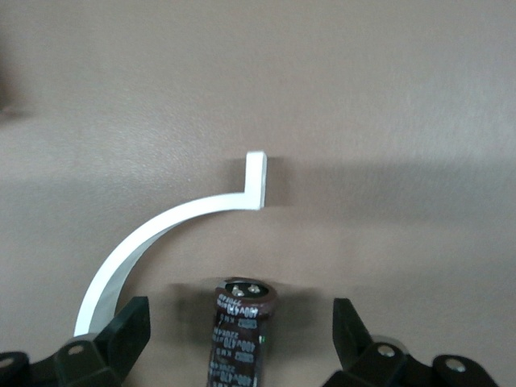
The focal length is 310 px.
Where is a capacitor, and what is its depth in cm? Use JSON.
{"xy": [246, 300], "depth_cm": 13.9}
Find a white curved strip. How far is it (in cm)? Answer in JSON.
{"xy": [99, 301], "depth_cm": 14.5}
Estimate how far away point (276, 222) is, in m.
0.161
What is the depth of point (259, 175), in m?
0.135
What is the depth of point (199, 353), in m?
0.169
